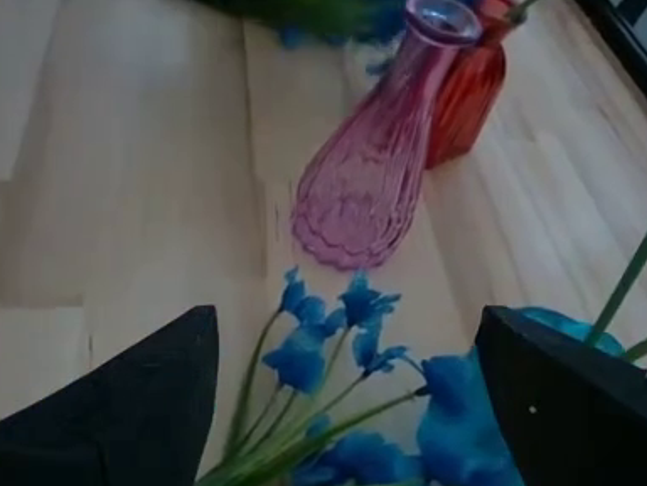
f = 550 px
Looking through the camera, the spot at (x=452, y=265) is about thirty-four centimetres away.
Looking through the camera, the spot at (x=526, y=211) is about thirty-eight centimetres away.
Looking through the camera, the spot at (x=455, y=267) is about thirty-four centimetres away.
Looking through the camera, the spot at (x=518, y=355) is about nine centimetres away.
